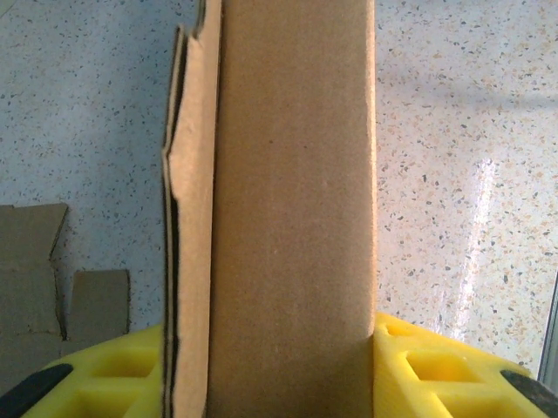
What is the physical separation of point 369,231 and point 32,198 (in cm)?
29.0

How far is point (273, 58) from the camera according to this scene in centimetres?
8.1

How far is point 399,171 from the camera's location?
24.4cm

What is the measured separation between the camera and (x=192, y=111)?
62 mm

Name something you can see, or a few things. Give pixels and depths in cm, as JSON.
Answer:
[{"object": "box", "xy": [288, 218], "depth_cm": 7.6}]

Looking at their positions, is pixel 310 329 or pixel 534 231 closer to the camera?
pixel 310 329

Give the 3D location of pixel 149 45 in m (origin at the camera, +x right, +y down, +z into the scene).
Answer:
(-0.107, -0.135, 0.279)

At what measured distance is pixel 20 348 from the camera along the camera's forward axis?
0.24 metres

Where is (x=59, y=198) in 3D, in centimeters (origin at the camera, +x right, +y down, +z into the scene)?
(-17.4, -0.8, 26.6)

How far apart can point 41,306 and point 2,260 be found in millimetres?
43

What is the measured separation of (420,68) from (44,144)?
0.999 feet

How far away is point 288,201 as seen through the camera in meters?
0.08

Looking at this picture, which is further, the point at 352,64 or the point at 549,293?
the point at 549,293

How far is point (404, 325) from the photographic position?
82 mm

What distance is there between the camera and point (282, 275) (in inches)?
2.92

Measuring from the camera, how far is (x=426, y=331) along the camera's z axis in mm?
79

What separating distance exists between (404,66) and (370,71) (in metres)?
0.20

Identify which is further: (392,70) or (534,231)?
(392,70)
